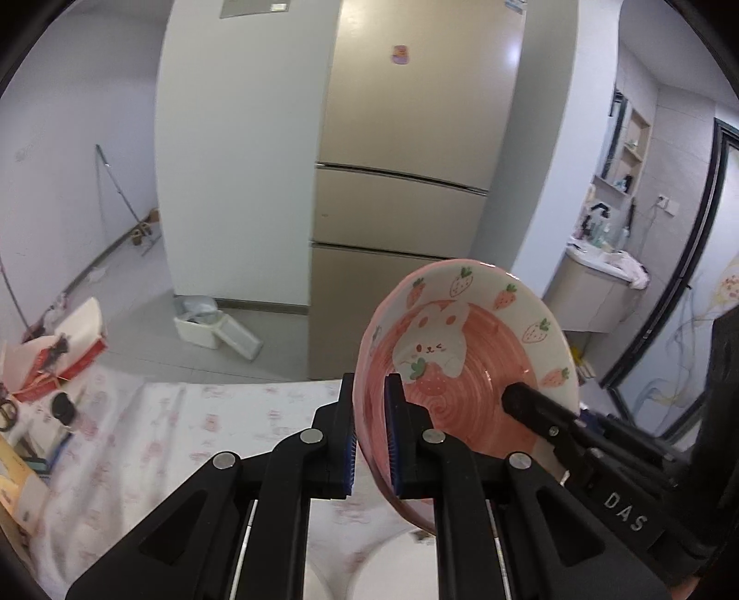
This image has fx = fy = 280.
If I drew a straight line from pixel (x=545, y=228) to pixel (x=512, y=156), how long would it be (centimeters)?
36.5 cm

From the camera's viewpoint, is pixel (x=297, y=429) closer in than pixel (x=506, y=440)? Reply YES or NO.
NO

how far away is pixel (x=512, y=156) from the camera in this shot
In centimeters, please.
98.0 cm

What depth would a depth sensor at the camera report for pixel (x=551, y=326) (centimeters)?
13.0 cm

